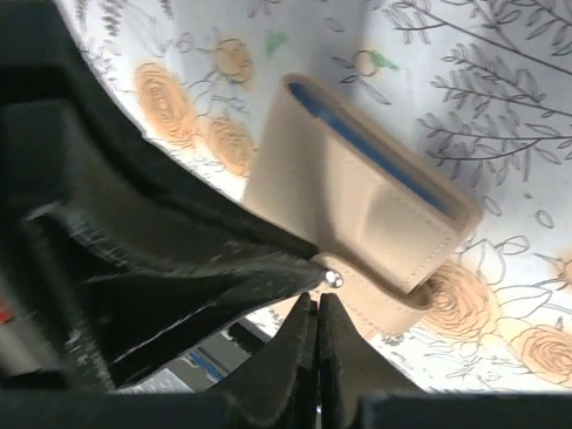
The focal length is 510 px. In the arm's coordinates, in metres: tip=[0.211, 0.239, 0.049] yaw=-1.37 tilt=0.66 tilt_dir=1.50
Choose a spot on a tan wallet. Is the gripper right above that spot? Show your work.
Tan wallet: pixel (344, 188)
Going straight down, the gripper lands at: (381, 241)
Gap right in the image ≈ -0.016 m
Gap up in the image ≈ 0.016 m
Image right, in the arm's axes = (cos(yaw), sin(yaw)) = (cos(-1.37), sin(-1.37)) = (0.199, -0.980)
Image up, in the arm's axes = (-sin(yaw), cos(yaw)) = (0.980, 0.199)
Move = gap right * image right + gap up * image up = -0.016 * (0.199, -0.980) + 0.016 * (0.980, 0.199) = (0.012, 0.019) m
Goal = tip + move = (0.211, 0.239) + (0.012, 0.019) = (0.223, 0.258) m
Length of the move = sqrt(0.012^2 + 0.019^2) = 0.022 m
Lined up (within 0.02 m)? 0.022 >= 0.02, so no
